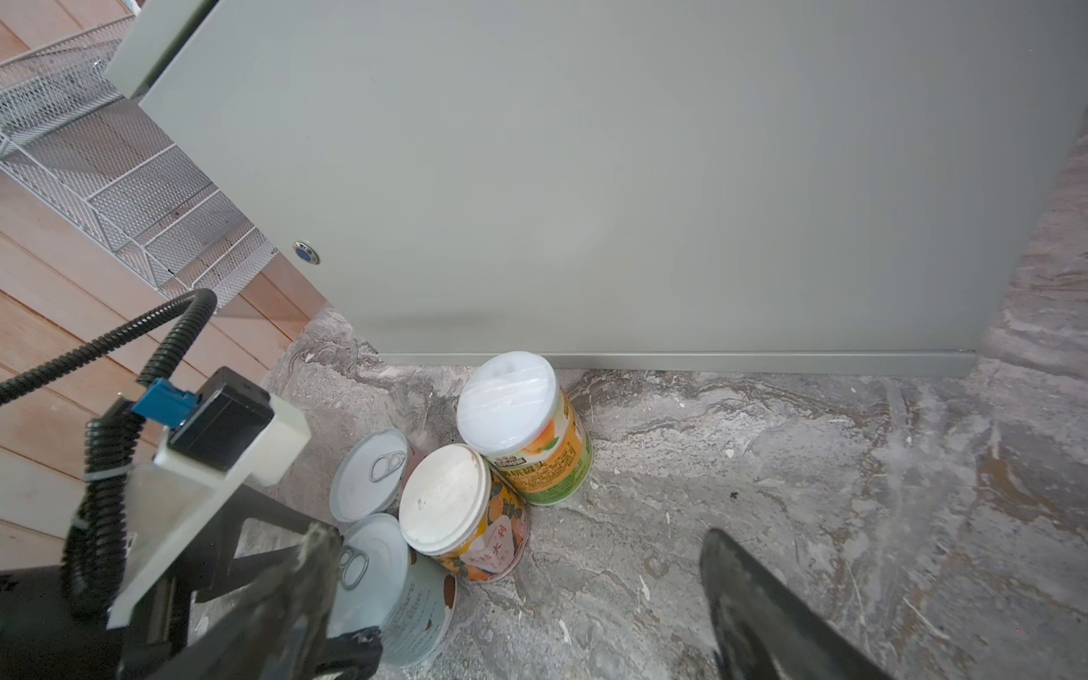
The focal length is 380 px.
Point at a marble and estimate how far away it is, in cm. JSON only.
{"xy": [901, 492], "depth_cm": 20.5}
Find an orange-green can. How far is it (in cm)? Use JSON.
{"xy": [519, 426], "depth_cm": 23.6}
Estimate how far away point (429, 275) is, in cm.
33.8
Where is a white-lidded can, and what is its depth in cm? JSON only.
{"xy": [394, 589], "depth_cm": 23.1}
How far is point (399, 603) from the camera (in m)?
0.226
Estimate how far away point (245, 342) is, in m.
0.699
